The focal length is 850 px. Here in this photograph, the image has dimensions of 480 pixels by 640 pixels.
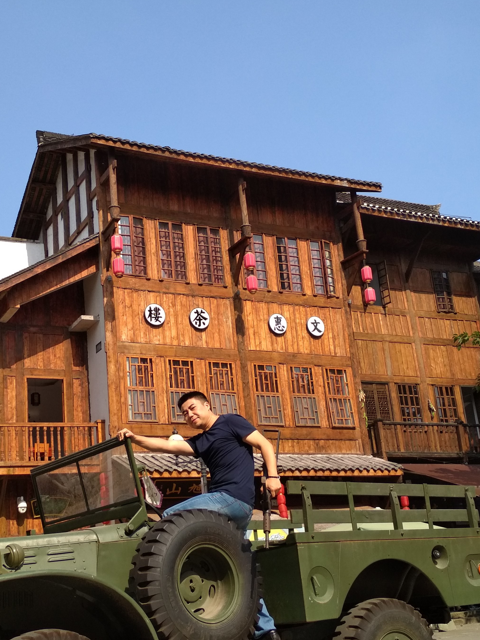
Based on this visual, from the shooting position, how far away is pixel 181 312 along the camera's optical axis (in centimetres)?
2127

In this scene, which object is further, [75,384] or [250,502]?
[75,384]

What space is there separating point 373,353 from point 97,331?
823 centimetres

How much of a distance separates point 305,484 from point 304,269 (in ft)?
56.1

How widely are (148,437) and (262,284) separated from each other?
16389mm

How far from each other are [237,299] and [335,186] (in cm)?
441

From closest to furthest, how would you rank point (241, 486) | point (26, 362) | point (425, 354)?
point (241, 486) < point (26, 362) < point (425, 354)

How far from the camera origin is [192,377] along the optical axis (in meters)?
20.9

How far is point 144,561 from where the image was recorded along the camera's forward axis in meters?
5.70

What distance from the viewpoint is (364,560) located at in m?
6.94

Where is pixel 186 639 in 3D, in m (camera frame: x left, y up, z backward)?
(0.36, -2.14, -5.63)

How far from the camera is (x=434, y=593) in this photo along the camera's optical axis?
7.51 m

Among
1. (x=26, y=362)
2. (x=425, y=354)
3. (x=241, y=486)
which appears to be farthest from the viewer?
(x=425, y=354)

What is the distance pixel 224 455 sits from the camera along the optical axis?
6735 mm

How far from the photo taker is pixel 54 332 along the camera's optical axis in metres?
21.0

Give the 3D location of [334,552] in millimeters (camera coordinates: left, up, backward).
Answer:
(-753, -1844, -6754)

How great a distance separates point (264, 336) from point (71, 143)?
6.90 meters

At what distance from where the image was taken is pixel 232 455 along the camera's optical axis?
264 inches

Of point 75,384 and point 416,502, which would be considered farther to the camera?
point 416,502

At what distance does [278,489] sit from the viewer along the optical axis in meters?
6.30

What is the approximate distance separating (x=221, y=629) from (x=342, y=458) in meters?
16.1

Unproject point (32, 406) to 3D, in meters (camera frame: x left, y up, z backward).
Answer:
(5.67, -2.36, -22.98)
